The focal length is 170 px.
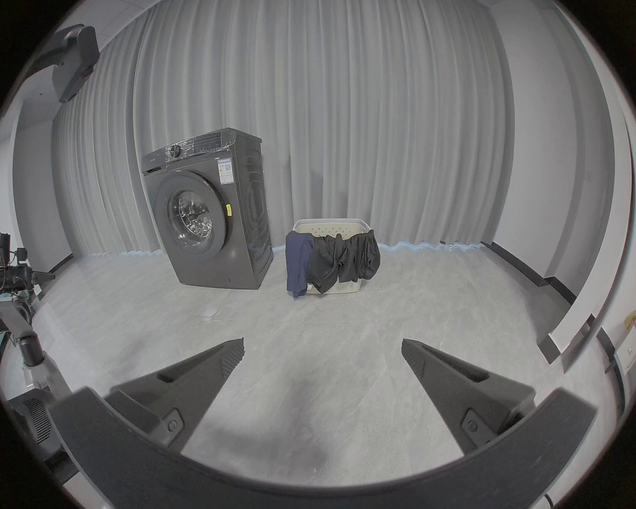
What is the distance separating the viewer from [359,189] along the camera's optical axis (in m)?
1.214

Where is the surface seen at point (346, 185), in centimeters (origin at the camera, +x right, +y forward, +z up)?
(20.3, 118.6, 49.7)

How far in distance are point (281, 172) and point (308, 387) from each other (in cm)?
130.4

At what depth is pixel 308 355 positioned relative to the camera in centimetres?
62.4

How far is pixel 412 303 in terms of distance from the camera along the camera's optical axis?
0.845 metres

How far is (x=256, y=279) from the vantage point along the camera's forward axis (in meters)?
0.948

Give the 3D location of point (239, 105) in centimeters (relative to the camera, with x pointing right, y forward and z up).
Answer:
(-55.5, 90.5, 104.1)

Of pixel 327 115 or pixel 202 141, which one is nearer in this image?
pixel 202 141

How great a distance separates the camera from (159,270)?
1.146 m

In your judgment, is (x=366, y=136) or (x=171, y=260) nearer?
(x=171, y=260)

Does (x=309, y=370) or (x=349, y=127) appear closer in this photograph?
(x=309, y=370)

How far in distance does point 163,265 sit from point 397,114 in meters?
2.229

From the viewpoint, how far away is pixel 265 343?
0.668 m

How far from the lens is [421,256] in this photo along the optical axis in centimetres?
130.1

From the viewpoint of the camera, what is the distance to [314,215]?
1346mm

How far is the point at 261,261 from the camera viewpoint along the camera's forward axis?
1034 mm

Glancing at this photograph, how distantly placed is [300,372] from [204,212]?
2.998 feet

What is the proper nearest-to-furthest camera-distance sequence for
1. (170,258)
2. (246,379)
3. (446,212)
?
(246,379)
(170,258)
(446,212)

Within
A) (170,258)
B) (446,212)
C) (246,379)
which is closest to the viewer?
(246,379)

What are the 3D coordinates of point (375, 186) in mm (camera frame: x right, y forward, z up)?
(411, 1178, 496)

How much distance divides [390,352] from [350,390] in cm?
22.7

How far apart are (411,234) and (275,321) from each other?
129.8 cm

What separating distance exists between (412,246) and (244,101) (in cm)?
180.4
